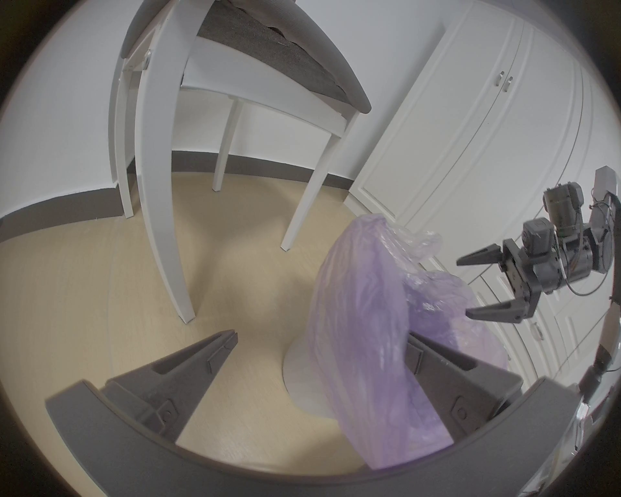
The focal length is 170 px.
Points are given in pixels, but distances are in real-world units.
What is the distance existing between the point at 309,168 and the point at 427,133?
0.663 meters

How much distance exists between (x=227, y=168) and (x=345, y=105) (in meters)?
0.615

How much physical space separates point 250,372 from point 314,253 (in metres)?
0.399

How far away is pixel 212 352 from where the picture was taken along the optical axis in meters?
0.068

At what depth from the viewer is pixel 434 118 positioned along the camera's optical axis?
0.533 m

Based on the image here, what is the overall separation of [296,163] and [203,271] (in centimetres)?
76.9

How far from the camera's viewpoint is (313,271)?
1.680ft

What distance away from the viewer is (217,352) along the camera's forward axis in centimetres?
7.2

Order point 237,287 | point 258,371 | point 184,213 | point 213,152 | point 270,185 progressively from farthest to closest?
point 270,185 → point 213,152 → point 184,213 → point 237,287 → point 258,371

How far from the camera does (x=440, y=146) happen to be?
0.550 meters

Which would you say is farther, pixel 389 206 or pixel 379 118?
pixel 379 118

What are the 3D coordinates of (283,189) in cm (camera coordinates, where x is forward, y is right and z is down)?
(81.8, -14.1, -30.0)

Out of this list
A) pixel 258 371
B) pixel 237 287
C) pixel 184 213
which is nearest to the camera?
pixel 258 371

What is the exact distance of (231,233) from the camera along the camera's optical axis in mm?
469

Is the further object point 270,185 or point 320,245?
point 270,185

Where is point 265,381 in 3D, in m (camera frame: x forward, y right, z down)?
(0.253, -0.084, 0.246)

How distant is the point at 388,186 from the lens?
77.9 cm

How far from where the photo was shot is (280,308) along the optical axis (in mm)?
377

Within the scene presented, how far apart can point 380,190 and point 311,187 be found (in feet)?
1.902

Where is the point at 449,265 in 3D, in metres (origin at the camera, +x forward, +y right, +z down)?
(0.613, 0.611, 0.076)

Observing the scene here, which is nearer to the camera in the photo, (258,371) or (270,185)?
(258,371)

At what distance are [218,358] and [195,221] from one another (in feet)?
1.605

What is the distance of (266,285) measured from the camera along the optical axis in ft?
1.326
